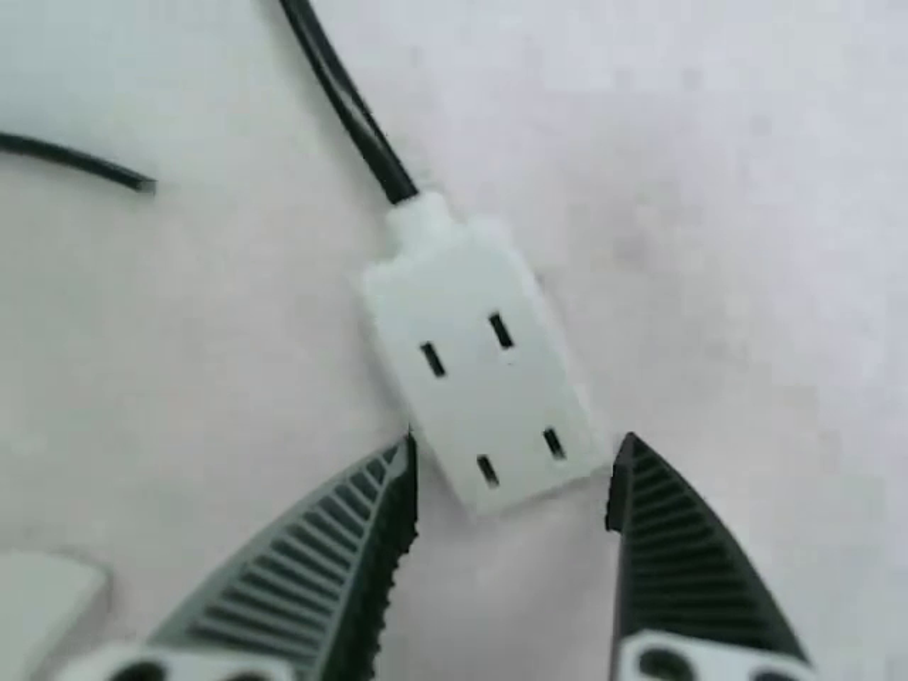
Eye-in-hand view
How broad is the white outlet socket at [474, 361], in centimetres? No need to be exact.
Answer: 3 cm
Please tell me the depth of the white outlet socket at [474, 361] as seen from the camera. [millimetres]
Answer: 112 mm
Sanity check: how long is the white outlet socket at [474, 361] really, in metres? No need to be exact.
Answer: 0.06 m
